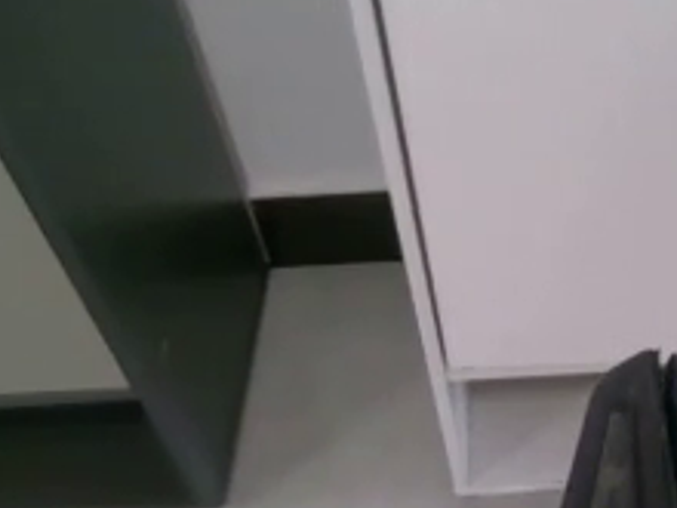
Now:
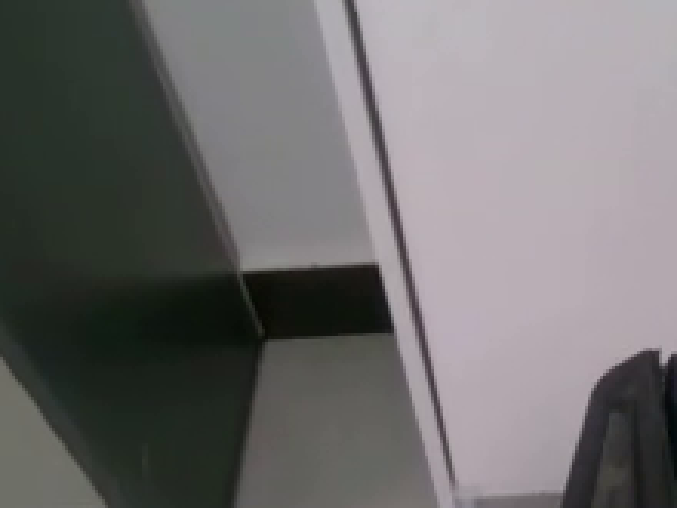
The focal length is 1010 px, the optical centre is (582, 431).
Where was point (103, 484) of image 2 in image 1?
[130, 375]
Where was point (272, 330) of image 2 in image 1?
[278, 259]
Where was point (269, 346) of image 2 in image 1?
[275, 273]
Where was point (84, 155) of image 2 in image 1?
[112, 66]
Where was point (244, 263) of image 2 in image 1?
[253, 190]
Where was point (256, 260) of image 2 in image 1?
[265, 187]
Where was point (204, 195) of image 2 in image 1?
[218, 124]
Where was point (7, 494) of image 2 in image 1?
[41, 373]
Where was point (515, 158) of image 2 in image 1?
[497, 41]
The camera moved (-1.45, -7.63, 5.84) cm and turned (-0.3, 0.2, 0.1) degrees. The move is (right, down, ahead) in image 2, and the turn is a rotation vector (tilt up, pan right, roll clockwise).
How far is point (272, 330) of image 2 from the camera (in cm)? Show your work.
Same point in image 1: (278, 259)
Lens distortion: small
Without the rotation = (278, 259) rotated by (0.3, -0.2, -0.1) degrees = (274, 254)
Disparity in y = 254 - 330 = -76 px
Pixels from centre = 254 - 431 = -177 px
Depth = (focal length * move down - pixels from centre * move ahead) / disparity = (1010 * (-7.63) - (-177) * 5.84) / (-76) = (-7706.3 - (-1033.68)) / (-76) = -6672.62 / (-76) = 87.8 cm
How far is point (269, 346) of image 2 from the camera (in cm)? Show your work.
Same point in image 1: (275, 273)
Lens distortion: small
Without the rotation = (275, 273) rotated by (0.3, -0.2, -0.1) degrees = (271, 268)
Disparity in y = 268 - 346 = -78 px
Pixels from centre = 268 - 431 = -163 px
Depth = (focal length * move down - pixels from centre * move ahead) / disparity = (1010 * (-7.63) - (-163) * 5.84) / (-78) = (-7706.3 - (-951.92)) / (-78) = -6754.38 / (-78) = 86.6 cm
